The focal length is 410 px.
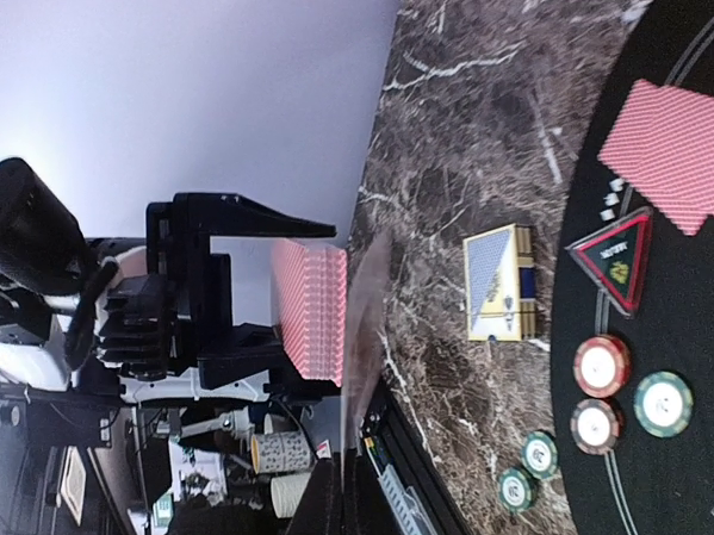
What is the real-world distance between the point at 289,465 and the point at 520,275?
2.262 ft

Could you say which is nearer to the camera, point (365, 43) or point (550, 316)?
point (550, 316)

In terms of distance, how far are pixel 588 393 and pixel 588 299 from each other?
0.06 metres

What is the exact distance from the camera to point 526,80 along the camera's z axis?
0.996 ft

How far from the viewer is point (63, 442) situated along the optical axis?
0.76m

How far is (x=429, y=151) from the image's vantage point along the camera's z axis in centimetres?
45.0

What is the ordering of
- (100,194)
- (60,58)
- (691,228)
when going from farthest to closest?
(100,194) > (60,58) > (691,228)

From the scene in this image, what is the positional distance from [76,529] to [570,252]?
18.247 feet

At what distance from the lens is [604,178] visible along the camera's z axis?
0.24m

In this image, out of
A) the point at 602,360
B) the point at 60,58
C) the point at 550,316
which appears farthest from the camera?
the point at 60,58

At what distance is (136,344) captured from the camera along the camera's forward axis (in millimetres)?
129

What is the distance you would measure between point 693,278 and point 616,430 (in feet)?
0.35

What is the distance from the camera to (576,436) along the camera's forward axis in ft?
0.79

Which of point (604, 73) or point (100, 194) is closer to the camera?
point (604, 73)

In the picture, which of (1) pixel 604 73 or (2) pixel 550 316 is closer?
(1) pixel 604 73

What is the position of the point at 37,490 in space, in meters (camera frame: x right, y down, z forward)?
(-3.560, 2.527, 3.121)

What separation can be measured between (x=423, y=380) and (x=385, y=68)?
436mm

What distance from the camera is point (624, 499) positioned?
0.656 ft

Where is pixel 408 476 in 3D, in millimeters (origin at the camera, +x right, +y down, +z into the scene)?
(65, 257, 457)

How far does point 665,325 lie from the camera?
0.19m

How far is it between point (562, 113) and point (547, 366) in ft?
0.63

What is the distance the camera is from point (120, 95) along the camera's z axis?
482 mm

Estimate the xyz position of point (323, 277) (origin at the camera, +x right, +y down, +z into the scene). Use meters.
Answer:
(-0.014, 0.004, 0.175)
